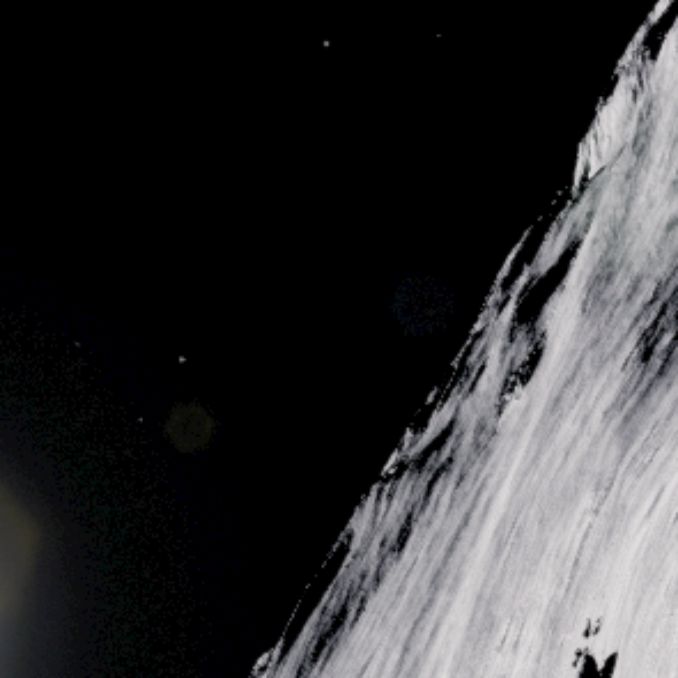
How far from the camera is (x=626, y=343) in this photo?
49.2m

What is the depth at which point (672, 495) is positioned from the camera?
52.6 feet

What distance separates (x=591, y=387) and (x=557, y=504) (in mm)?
15948

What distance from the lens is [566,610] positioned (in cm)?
2400

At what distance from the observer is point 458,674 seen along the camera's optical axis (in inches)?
1617

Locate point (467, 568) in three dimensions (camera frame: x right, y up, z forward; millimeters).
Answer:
(13025, -23766, 74988)

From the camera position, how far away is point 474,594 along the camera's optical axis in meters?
51.0

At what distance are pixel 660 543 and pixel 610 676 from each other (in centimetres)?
269

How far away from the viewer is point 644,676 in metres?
10.3

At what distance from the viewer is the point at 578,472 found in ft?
116

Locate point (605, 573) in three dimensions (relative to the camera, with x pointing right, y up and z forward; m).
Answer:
(7.22, -6.47, 20.26)

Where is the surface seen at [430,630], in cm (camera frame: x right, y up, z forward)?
(980, -3174, 7849)

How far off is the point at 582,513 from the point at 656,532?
14354mm

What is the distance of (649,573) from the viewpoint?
13838 millimetres

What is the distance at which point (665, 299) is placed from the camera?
46875 millimetres
